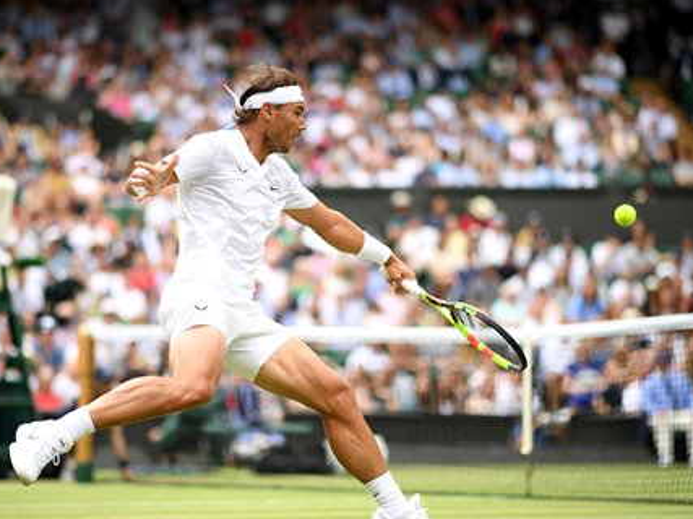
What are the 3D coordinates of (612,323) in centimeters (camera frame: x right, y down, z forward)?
(211, 51, 1378)

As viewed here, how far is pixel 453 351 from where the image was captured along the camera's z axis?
1898 cm

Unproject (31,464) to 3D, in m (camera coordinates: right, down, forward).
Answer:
(-1.41, 0.92, 7.71)

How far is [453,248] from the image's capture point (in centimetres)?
2581

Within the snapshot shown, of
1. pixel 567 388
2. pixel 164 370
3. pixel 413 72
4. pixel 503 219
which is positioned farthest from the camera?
pixel 413 72

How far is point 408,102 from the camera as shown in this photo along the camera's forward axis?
30208 mm

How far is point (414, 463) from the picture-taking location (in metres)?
18.7

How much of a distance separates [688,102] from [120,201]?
451 inches

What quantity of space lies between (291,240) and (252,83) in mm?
17280

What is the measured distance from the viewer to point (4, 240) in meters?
16.8

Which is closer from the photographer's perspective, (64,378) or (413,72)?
(64,378)

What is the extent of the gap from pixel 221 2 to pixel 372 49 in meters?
3.39

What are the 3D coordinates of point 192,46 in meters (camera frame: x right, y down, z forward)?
(-2.80, -3.87, 31.44)

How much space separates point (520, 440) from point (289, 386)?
366 inches

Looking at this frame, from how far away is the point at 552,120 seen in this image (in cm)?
2938

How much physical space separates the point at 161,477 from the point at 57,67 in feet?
44.2

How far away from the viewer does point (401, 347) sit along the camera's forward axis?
764 inches

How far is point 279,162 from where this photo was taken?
29.4 feet

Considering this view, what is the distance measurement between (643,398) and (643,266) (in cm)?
960

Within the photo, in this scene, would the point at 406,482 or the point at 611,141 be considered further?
the point at 611,141

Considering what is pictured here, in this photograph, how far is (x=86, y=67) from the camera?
30.2 metres

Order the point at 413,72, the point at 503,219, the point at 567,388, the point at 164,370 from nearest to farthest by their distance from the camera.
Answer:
the point at 567,388 → the point at 164,370 → the point at 503,219 → the point at 413,72

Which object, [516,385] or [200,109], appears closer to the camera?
[516,385]
